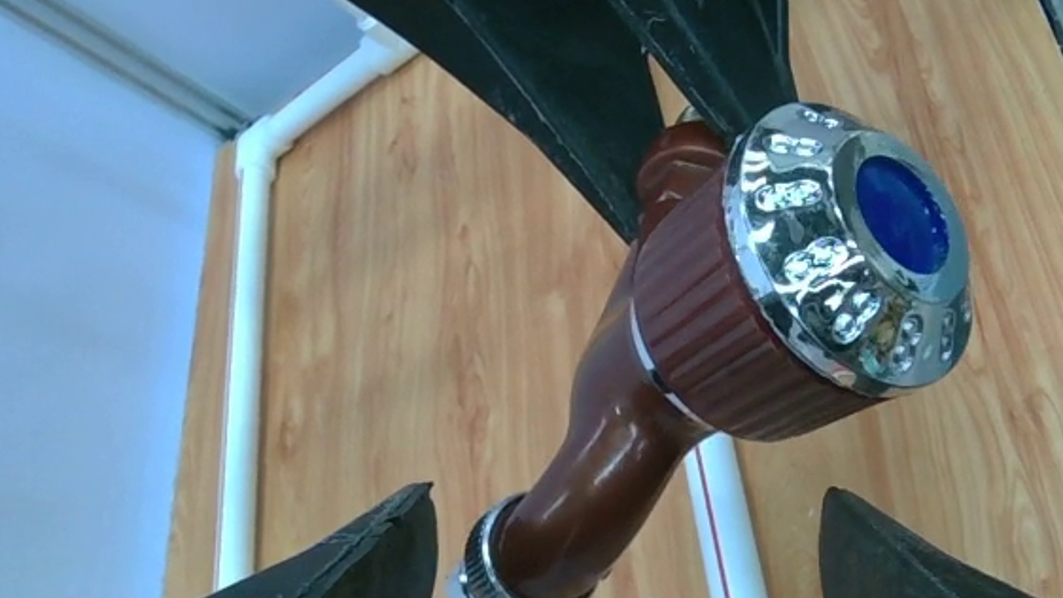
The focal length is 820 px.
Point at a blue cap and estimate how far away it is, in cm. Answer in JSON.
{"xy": [895, 203], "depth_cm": 9.3}
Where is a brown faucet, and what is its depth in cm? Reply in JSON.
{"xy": [763, 335], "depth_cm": 9.3}
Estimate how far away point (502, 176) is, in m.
0.566
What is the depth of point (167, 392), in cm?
73.9
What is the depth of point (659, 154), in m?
0.162
